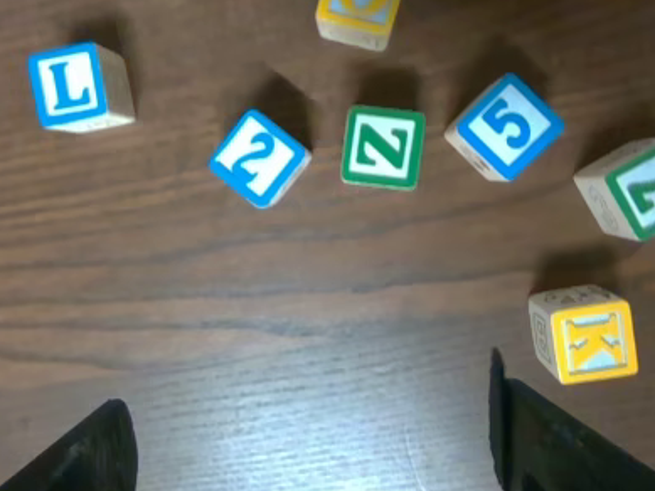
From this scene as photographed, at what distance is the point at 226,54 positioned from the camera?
0.241 metres

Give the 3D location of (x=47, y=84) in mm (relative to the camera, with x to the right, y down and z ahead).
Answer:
(-115, -66, 217)

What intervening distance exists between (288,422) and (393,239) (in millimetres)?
101

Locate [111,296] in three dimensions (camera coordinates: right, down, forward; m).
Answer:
(-0.104, 0.025, 0.258)

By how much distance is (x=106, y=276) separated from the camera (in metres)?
0.257

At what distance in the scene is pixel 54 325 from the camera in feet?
0.858

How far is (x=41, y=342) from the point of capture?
0.863 ft

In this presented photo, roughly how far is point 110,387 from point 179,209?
9.6 centimetres

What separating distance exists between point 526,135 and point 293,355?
139 millimetres

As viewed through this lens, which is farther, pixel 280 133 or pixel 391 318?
pixel 391 318

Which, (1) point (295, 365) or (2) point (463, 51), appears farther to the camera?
(1) point (295, 365)

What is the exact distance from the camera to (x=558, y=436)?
0.243 feet

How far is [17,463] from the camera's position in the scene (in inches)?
10.71

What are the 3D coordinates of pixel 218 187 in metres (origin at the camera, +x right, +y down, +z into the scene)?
(-0.051, -0.027, 0.249)

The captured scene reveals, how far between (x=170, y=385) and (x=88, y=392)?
4.3cm

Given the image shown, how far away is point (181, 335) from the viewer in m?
0.259

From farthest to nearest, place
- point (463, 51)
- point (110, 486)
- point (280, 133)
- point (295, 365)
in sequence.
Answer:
1. point (295, 365)
2. point (463, 51)
3. point (280, 133)
4. point (110, 486)

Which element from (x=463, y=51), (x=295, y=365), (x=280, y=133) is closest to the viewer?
(x=280, y=133)

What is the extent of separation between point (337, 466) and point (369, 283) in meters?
0.091

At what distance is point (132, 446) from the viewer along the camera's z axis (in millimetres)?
94

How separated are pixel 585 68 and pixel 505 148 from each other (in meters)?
0.061

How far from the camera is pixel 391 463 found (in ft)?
0.859

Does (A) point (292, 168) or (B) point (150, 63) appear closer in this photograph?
(A) point (292, 168)
